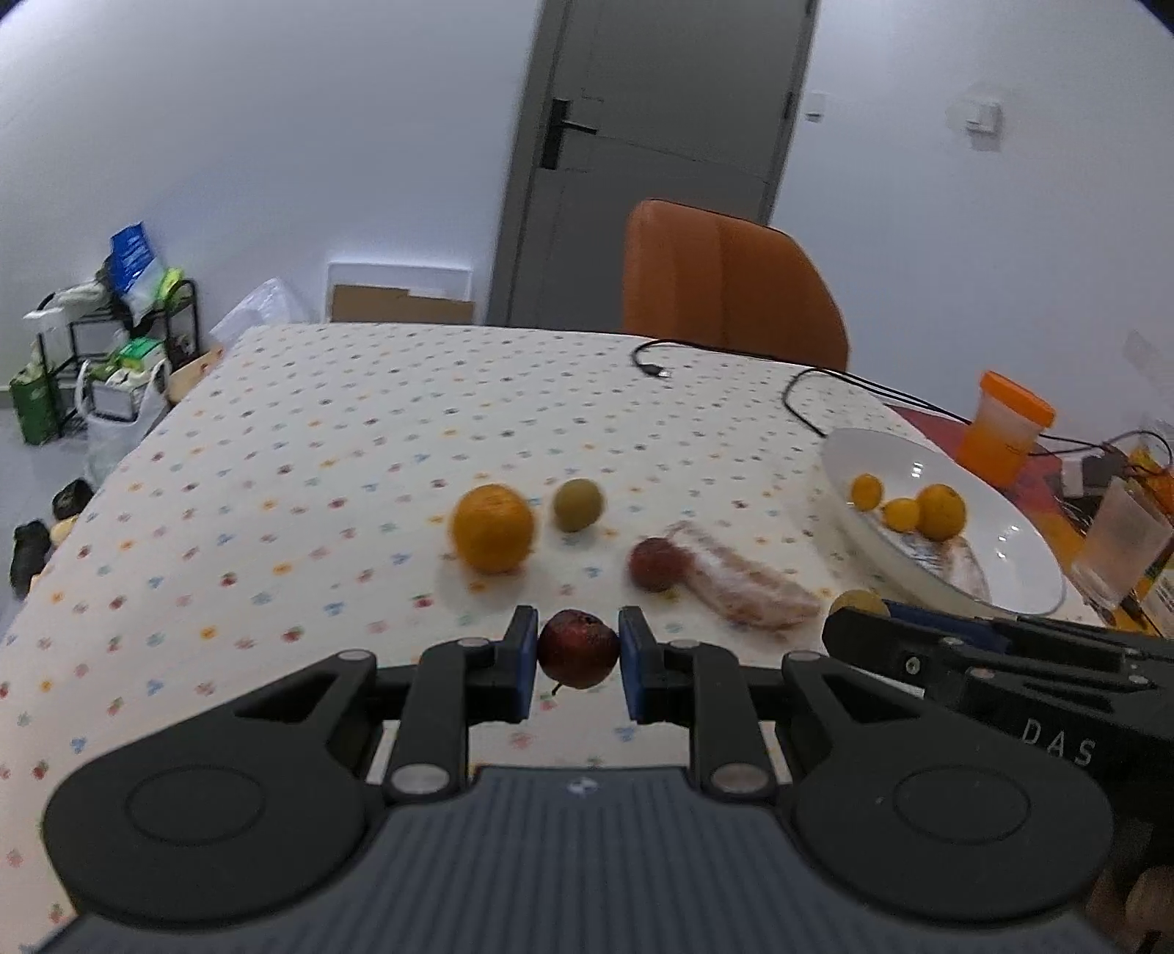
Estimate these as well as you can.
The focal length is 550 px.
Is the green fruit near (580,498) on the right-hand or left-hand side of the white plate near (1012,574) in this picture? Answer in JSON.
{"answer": "left"}
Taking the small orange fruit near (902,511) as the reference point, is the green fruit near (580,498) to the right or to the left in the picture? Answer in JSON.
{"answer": "left"}
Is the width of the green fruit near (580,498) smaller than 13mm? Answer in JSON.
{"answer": false}
